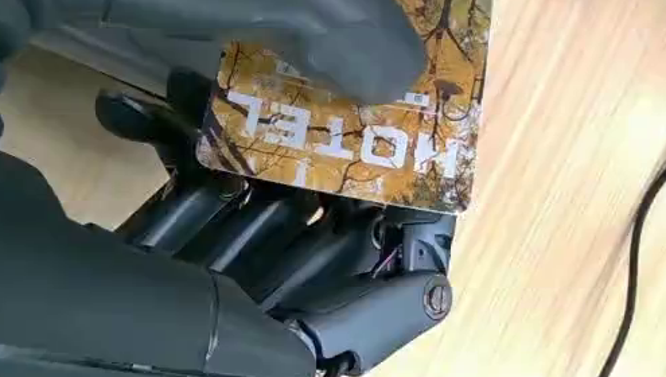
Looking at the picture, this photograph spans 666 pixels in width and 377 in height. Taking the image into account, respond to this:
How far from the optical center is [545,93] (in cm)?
26.8

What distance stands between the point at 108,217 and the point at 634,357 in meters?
0.30

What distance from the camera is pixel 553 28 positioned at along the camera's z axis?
262 millimetres

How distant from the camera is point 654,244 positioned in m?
0.33

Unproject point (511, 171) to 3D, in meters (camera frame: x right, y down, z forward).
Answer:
(0.086, -0.008, 0.270)

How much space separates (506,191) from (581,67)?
74 mm

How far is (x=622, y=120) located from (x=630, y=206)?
51 millimetres

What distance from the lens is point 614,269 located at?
31.5 centimetres

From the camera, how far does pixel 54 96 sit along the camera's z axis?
7.49 inches

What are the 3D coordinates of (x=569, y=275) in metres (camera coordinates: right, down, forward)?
(0.127, 0.047, 0.301)

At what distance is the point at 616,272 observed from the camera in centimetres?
31.6

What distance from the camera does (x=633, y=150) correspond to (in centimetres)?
30.3

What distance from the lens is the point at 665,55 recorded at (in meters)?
0.30

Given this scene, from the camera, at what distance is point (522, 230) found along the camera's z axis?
0.920ft

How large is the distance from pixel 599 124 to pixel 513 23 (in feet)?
0.26

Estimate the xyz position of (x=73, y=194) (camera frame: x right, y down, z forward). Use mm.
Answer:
(-83, 2, 200)
